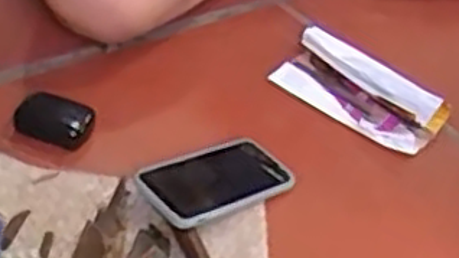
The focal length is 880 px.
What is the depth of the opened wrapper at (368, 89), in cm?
103.9
